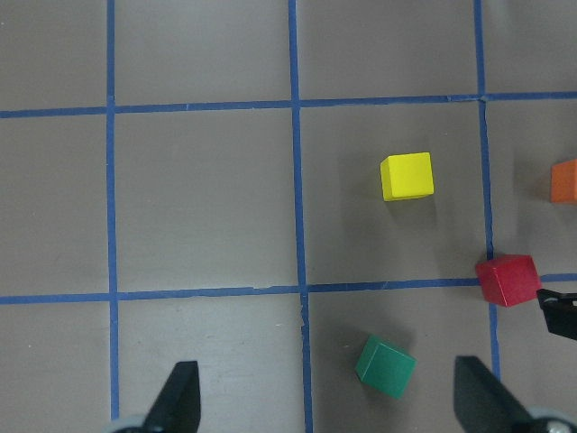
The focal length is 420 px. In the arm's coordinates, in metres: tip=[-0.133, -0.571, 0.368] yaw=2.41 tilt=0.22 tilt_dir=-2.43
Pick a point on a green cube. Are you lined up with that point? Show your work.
Green cube: pixel (385, 367)
Where the gripper would land: (296, 294)
Error right in the image ≈ 0.097 m
Error up in the image ≈ -0.081 m
Image right, in the arm's axes = (cos(yaw), sin(yaw)) = (cos(2.41), sin(2.41)) = (-0.744, 0.668)
Image up, in the arm's axes = (-sin(yaw), cos(yaw)) = (-0.668, -0.744)
Move = error right × image right + error up × image up = 0.097 × (-0.744, 0.668) + (-0.081) × (-0.668, -0.744) = (-0.018, 0.125) m
New position = tip + move = (-0.133, -0.571) + (-0.018, 0.125) = (-0.151, -0.446) m
Distance to move = √((-0.018)² + 0.125²) = 0.126 m
Lined up (within 0.02 m)? 0.126 ≥ 0.02, so no
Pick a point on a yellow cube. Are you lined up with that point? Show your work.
Yellow cube: pixel (406, 173)
Where the gripper would land: (296, 294)
Error right in the image ≈ 0.129 m
Error up in the image ≈ 0.140 m
Image right, in the arm's axes = (cos(yaw), sin(yaw)) = (cos(2.41), sin(2.41)) = (-0.744, 0.668)
Image up, in the arm's axes = (-sin(yaw), cos(yaw)) = (-0.668, -0.744)
Move = error right × image right + error up × image up = 0.129 × (-0.744, 0.668) + 0.140 × (-0.668, -0.744) = (-0.189, -0.018) m
New position = tip + move = (-0.133, -0.571) + (-0.189, -0.018) = (-0.322, -0.589) m
Distance to move = √((-0.189)² + (-0.018)²) = 0.190 m
Lined up (within 0.02 m)? 0.190 ≥ 0.02, so no
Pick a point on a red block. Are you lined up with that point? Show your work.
Red block: pixel (509, 280)
Where the gripper would land: (296, 294)
Error right in the image ≈ 0.245 m
Error up in the image ≈ 0.014 m
Image right, in the arm's axes = (cos(yaw), sin(yaw)) = (cos(2.41), sin(2.41)) = (-0.744, 0.668)
Image up, in the arm's axes = (-sin(yaw), cos(yaw)) = (-0.668, -0.744)
Move = error right × image right + error up × image up = 0.245 × (-0.744, 0.668) + 0.014 × (-0.668, -0.744) = (-0.192, 0.153) m
New position = tip + move = (-0.133, -0.571) + (-0.192, 0.153) = (-0.325, -0.418) m
Distance to move = √((-0.192)² + 0.153²) = 0.246 m
Lined up (within 0.02 m)? 0.246 ≥ 0.02, so no
